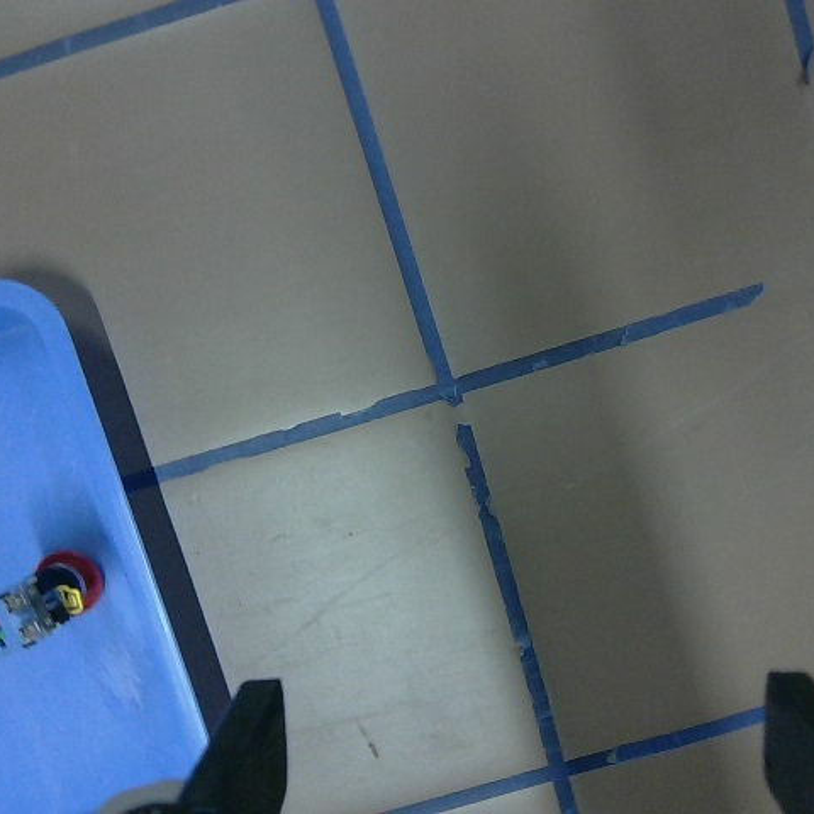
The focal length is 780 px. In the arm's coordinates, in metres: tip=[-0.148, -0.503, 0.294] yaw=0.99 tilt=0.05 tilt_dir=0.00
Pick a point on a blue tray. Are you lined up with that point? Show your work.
Blue tray: pixel (85, 716)
Going straight down, the gripper lands at: (466, 434)
Error right in the image: about -0.228 m
Error up in the image: about -0.168 m
Image right, in the arm's axes = (cos(yaw), sin(yaw)) = (cos(0.99), sin(0.99)) = (0.549, 0.836)
Image up, in the arm's axes = (-sin(yaw), cos(yaw)) = (-0.836, 0.549)
Move = error right * image right + error up * image up = -0.228 * (0.549, 0.836) + (-0.168) * (-0.836, 0.549) = (0.015, -0.283) m
New position = tip + move = (-0.148, -0.503) + (0.015, -0.283) = (-0.133, -0.786) m
Distance to move = sqrt(0.015^2 + (-0.283)^2) = 0.283 m
Lined up (within 0.02 m)? 0.283 >= 0.02, so no
